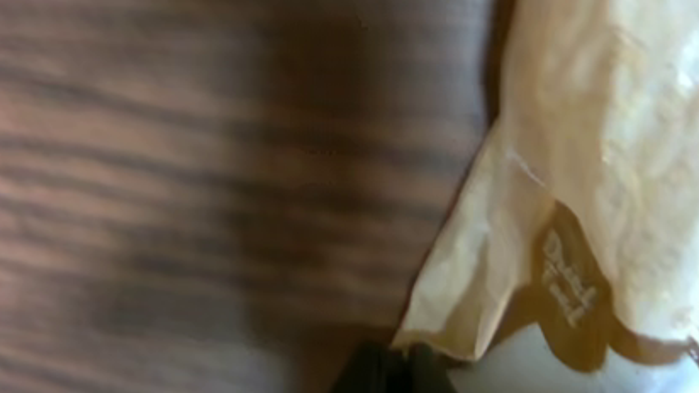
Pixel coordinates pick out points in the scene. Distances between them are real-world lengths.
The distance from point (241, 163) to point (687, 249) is seven centimetres.
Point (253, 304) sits ten centimetres from the camera.
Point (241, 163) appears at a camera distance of nine centimetres.
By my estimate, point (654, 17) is seven centimetres from the camera.
